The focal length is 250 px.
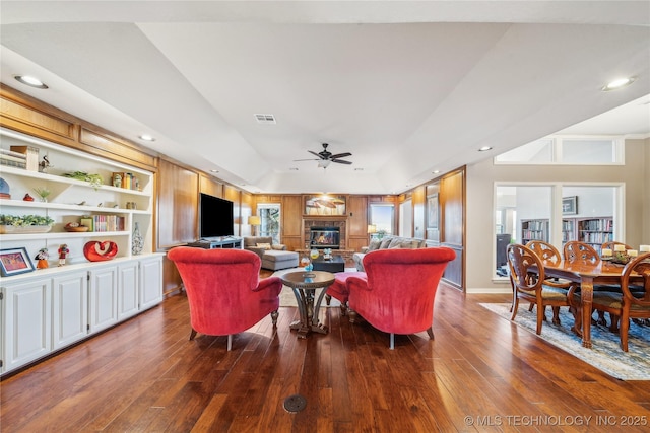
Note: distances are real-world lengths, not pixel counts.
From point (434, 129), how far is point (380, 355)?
10.8 ft

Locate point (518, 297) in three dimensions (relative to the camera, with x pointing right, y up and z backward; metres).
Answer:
(2.68, -1.13, -3.41)

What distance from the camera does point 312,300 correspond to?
3.04 meters

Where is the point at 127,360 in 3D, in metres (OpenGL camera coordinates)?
(-1.90, -1.39, -2.37)

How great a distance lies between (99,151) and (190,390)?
9.91ft

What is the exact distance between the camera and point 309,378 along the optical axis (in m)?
2.09

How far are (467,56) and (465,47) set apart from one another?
145 millimetres

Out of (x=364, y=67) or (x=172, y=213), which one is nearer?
(x=364, y=67)

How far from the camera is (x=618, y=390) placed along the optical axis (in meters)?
1.97

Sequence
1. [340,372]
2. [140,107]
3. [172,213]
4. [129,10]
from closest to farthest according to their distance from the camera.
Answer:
[129,10] < [340,372] < [140,107] < [172,213]

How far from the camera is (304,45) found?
2123 mm

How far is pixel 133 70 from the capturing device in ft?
7.54

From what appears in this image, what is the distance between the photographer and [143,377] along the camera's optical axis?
210 cm

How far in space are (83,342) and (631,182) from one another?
369 inches

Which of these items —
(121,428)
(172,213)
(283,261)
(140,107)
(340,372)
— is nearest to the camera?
(121,428)

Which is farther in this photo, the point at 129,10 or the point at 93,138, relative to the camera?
the point at 93,138

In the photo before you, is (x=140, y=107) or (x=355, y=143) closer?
(x=140, y=107)

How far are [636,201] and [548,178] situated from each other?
6.06ft

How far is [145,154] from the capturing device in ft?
12.8

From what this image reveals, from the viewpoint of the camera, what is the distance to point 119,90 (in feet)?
7.89

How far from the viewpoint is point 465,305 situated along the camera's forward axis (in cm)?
411

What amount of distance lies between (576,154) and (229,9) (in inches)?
277

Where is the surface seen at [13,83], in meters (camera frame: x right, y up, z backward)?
(-2.68, 1.15, -2.12)
